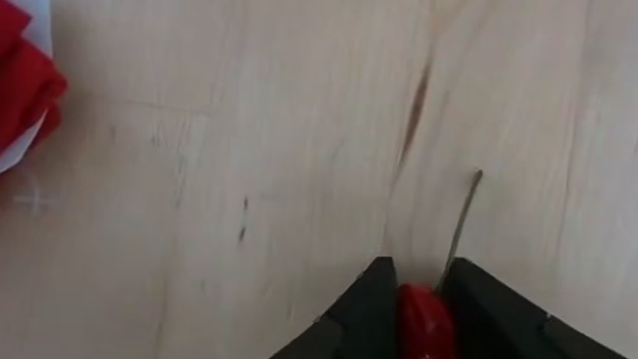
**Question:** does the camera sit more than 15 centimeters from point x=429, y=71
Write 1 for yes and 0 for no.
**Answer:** 0

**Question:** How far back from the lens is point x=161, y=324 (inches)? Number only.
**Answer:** 3.9

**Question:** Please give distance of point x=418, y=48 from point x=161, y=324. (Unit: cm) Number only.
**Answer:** 8.8

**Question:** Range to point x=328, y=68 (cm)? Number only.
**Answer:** 10.7

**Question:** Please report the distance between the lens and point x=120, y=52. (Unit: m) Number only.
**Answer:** 0.107

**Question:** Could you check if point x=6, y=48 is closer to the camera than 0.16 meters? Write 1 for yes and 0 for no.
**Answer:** 1

